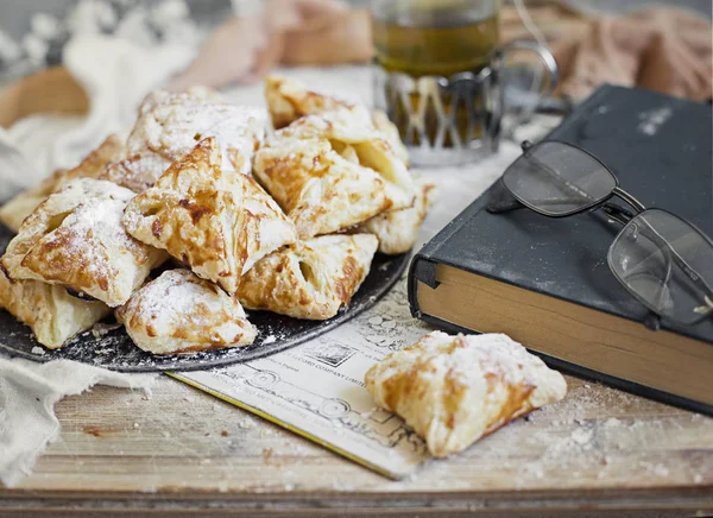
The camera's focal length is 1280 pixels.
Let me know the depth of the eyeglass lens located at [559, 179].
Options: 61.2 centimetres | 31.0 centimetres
61.2 centimetres
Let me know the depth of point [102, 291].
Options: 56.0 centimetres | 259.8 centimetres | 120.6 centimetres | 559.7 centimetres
56.0 centimetres
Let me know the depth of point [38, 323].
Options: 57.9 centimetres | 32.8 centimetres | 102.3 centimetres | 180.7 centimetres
57.9 centimetres
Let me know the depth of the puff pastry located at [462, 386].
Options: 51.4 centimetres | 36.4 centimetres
51.4 centimetres
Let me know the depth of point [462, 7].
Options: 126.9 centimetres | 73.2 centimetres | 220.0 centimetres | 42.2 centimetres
73.2 centimetres
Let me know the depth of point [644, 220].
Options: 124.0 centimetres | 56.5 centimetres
56.5 centimetres
